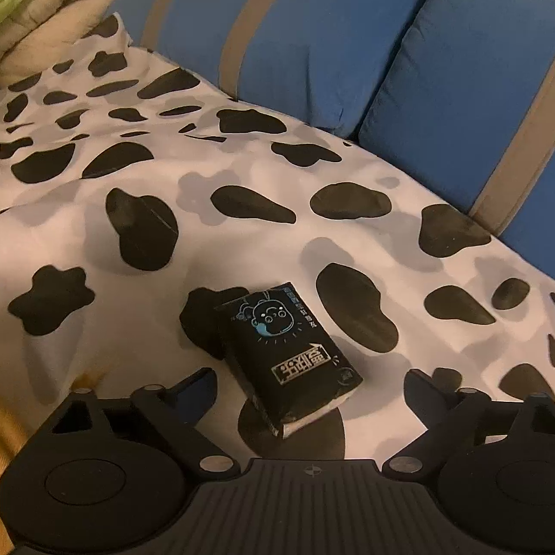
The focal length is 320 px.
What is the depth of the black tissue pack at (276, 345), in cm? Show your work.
True size ≈ 7.3 cm
Edges: (242, 295), (323, 414)
Size in the image = √((323 − 242)² + (414 − 295)²) = 144 px
Distance = focal length × true size ÷ size in the image = 320 × 7.3 ÷ 144 = 16.2 cm
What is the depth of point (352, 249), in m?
0.252
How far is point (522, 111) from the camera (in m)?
0.233
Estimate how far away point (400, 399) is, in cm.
17.8
